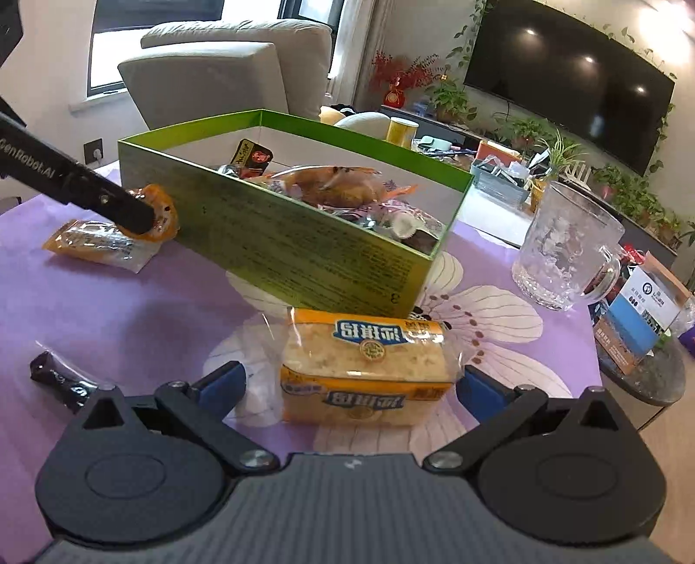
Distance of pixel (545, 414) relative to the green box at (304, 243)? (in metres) 0.139 metres
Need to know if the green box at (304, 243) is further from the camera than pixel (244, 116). No
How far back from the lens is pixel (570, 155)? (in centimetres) 177.5 centimetres
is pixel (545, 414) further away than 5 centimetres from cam Yes
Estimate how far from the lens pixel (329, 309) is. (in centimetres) 18.6 centimetres
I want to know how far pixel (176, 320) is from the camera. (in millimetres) 169 millimetres
